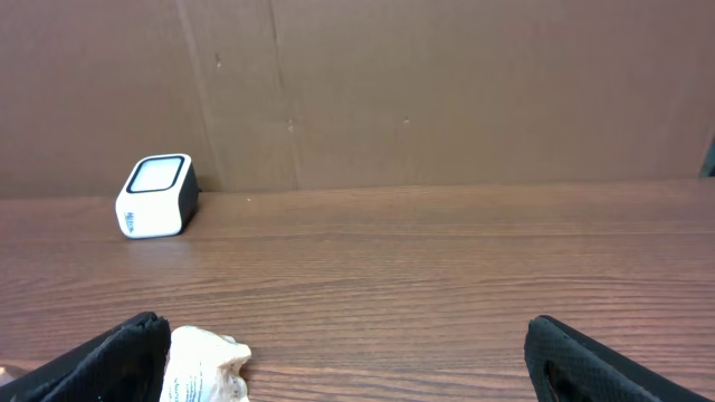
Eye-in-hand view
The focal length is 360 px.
> What's the straight distance from point <265, 127> over to point <200, 294> (meters)?
Around 0.306 m.
> Tell me how far it is between point <251, 223> and point <120, 346>. I need it in meters.
Around 0.480 m.
> Assess if point <229, 217> is at a larger distance from the camera than point <536, 266>. Return a boolean.
True
> Determine whether point <265, 127> or point <200, 294> is closer to the camera.
Point <200, 294>.
> Is point <251, 223> or is point <634, 288> the farther one from the camera?
Point <251, 223>.
> Give the depth of point <120, 346> relative to the camera. I need it in meters.
Around 0.075 m.
> Taking depth into account, what's the distance between point <536, 266> and point <229, 217> (meters)?
Around 0.436 m.
